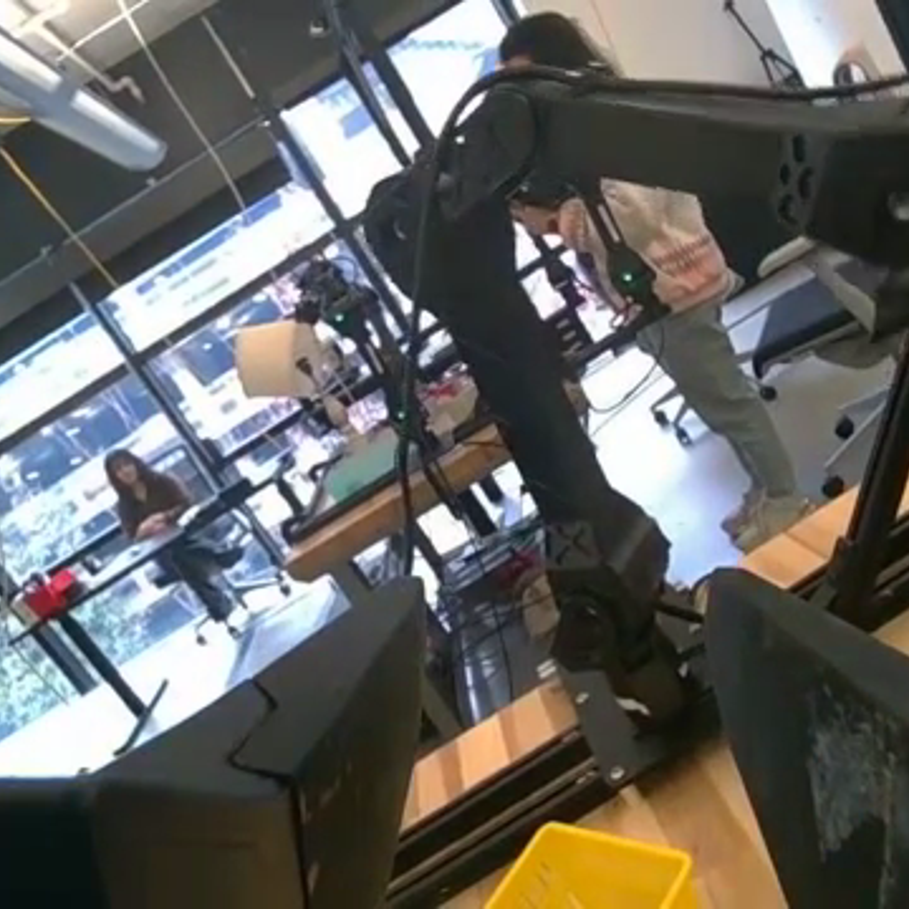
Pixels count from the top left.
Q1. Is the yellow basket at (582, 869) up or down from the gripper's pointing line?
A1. down

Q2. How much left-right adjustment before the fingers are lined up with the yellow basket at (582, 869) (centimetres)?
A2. right 3.6 cm

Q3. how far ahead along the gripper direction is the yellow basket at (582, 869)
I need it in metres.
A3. 0.264 m

